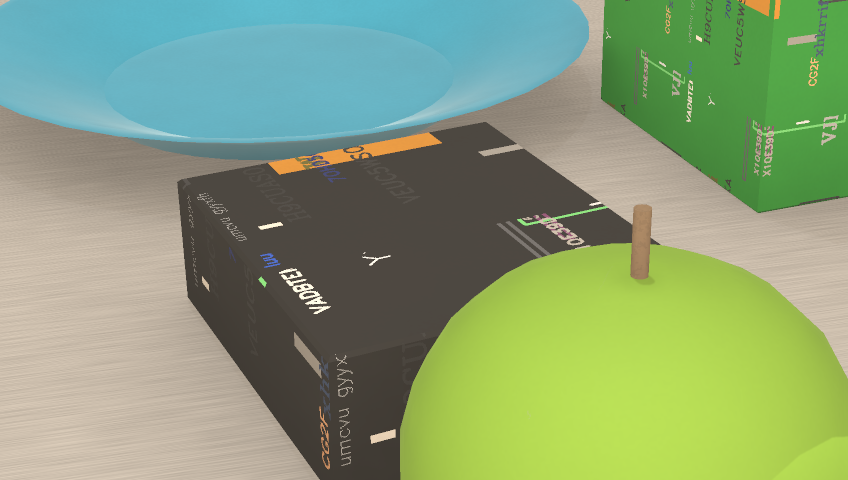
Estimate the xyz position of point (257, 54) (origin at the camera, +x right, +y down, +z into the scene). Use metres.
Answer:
(-0.052, -0.058, 0.479)

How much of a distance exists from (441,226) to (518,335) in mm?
100

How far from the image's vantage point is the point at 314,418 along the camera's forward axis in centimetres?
27.0

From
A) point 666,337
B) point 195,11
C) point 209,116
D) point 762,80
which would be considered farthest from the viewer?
point 195,11

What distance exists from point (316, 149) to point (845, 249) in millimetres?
138

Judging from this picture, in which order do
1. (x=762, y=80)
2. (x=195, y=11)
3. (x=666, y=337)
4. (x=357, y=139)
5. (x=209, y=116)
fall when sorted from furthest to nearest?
(x=195, y=11) → (x=209, y=116) → (x=357, y=139) → (x=762, y=80) → (x=666, y=337)

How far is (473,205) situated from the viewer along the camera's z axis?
0.312 metres

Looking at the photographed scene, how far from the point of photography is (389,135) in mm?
411

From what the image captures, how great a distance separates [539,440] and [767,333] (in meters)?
0.035

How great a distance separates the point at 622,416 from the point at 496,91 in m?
0.229

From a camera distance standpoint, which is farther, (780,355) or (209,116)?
(209,116)

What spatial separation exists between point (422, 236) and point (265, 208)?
0.115 feet

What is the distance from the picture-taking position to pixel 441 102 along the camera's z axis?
1.423 ft

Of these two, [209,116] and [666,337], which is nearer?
[666,337]

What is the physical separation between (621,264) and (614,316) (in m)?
0.013

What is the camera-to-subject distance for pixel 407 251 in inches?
11.55

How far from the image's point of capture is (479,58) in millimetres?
461

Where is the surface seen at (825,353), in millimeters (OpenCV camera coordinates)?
(55, 16, 211)

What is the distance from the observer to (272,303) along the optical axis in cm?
28.0

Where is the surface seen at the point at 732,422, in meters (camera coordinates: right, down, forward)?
(0.039, 0.023, 0.194)

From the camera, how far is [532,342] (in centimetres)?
20.3

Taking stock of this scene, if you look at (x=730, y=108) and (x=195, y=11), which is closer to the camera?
(x=730, y=108)

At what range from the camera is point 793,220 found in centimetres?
37.2
